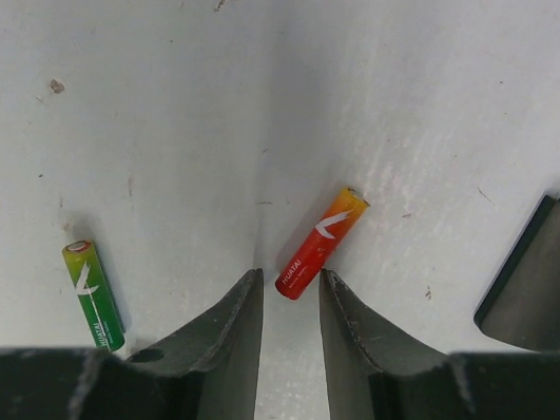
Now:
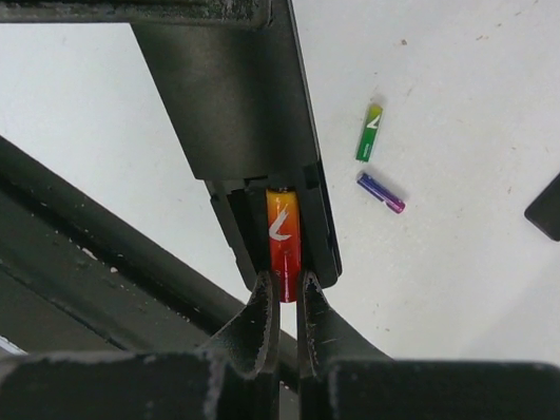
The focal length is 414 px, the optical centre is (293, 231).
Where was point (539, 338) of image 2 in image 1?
out of view
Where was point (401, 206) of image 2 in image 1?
hidden
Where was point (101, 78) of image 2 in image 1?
out of view
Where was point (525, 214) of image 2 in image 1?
[478, 325]
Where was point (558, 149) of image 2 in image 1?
[507, 182]
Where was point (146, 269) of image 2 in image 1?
out of view
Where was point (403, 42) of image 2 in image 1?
[55, 88]
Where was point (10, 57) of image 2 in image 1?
out of view
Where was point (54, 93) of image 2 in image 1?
out of view
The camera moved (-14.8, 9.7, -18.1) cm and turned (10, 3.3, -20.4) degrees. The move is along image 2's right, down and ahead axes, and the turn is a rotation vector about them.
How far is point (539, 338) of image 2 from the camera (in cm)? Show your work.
Match in image 1: out of view, so can't triangulate
Estimated depth ≈ 35.5 cm
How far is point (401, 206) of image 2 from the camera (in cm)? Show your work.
Match in image 1: hidden, so can't triangulate
Estimated depth ≈ 32.8 cm
